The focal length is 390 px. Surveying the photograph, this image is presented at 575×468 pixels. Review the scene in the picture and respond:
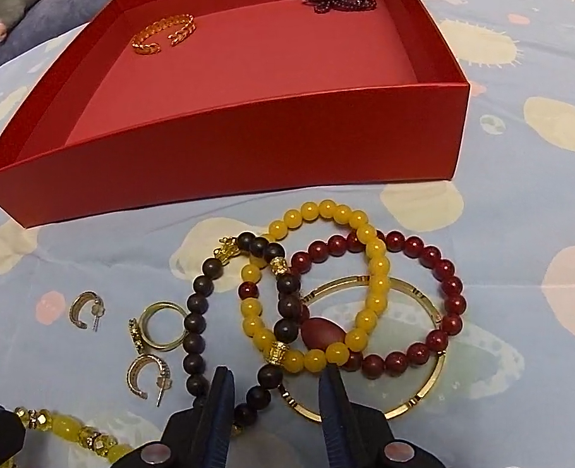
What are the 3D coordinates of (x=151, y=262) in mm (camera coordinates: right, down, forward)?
(-60, 12, 166)

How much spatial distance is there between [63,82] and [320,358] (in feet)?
0.86

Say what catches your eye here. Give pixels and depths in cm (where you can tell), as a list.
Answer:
- gold cuff (165,33): 31.6 cm
- gold bangle (429,383)
- red box (249,154): 15.5 cm
- ring (158,329)

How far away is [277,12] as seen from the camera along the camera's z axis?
0.29 metres

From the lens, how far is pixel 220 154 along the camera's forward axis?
0.16 meters

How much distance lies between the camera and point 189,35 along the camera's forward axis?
30.0cm

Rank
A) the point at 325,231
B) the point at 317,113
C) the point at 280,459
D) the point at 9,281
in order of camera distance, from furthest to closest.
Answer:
1. the point at 9,281
2. the point at 325,231
3. the point at 317,113
4. the point at 280,459

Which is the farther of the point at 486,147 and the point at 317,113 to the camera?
the point at 486,147

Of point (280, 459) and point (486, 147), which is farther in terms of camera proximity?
point (486, 147)

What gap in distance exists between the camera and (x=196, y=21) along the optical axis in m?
0.32

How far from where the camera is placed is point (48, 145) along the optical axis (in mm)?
226

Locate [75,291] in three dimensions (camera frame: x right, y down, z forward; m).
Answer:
(-0.102, 0.025, 0.167)

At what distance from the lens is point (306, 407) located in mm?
120

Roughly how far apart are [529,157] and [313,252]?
118mm

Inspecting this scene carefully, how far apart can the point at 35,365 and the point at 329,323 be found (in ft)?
0.45

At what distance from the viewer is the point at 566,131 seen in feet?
0.55

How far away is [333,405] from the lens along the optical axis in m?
0.09

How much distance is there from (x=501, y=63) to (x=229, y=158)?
0.19 meters
